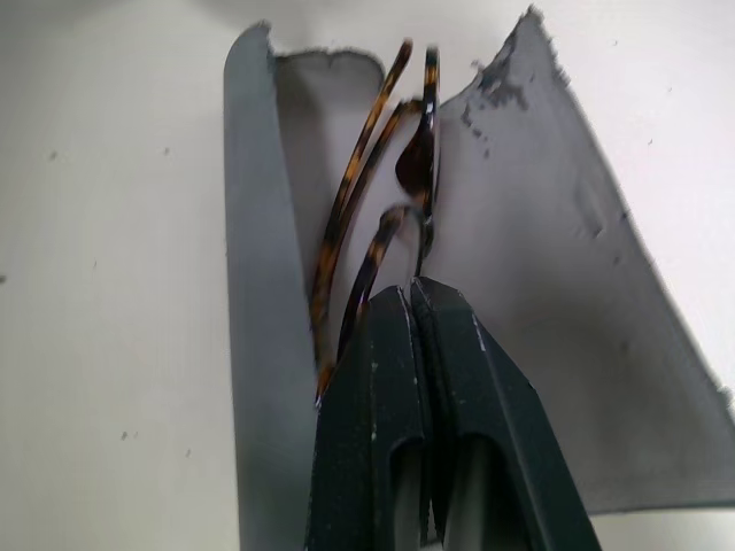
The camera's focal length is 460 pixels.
The z-distance from the camera to the spot at pixel x=462, y=387 is six centimetres.
The z-distance from the camera to the spot at pixel x=265, y=509 is eight centimetres.
The z-distance from the camera to the spot at pixel x=410, y=223 is twelve centimetres.
The z-distance from the camera to the spot at pixel x=303, y=416 is eight centimetres.
The z-distance from the camera to the spot at pixel x=411, y=239 is twelve centimetres.
The z-distance from the camera to the spot at pixel x=111, y=348 is thirteen centimetres.
